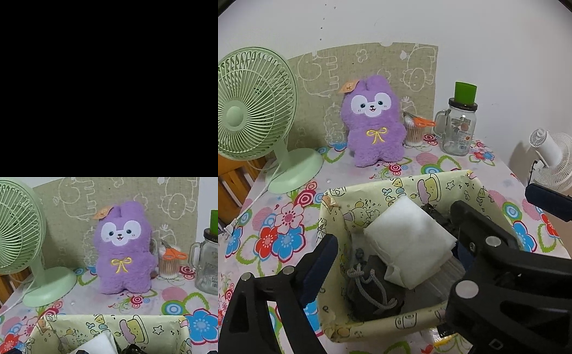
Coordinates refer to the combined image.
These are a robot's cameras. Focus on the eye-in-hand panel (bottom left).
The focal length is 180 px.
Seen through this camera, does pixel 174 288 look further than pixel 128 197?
No

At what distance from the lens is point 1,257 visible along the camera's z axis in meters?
0.321

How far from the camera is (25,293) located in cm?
44.5

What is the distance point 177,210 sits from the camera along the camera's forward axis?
0.420 meters

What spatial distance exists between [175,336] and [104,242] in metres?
0.268

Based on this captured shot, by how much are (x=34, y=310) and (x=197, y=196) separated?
49.6 cm

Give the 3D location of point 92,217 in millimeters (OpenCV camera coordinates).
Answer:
(-48, -137, 483)

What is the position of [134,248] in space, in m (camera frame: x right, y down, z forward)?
(0.054, -0.037, 0.381)

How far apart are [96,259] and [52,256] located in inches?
6.06

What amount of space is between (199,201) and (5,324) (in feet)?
1.906

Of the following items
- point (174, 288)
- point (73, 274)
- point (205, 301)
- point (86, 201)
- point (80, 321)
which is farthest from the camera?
point (73, 274)

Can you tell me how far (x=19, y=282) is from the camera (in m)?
0.587

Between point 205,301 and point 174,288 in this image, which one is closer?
point 205,301

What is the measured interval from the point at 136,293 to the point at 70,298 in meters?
0.163

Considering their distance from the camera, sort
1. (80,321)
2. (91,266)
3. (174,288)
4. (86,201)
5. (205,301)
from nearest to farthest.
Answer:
(80,321) → (205,301) → (174,288) → (86,201) → (91,266)

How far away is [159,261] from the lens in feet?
1.382

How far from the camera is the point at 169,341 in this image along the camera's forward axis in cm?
20.1

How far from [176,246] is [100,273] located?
0.224 m

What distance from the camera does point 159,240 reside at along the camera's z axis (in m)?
0.469

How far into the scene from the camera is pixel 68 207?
485mm

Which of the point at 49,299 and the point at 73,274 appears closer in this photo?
the point at 49,299

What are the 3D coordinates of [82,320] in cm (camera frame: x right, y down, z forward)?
(-3.6, 6.8, 21.6)

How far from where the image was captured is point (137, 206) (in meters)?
0.421
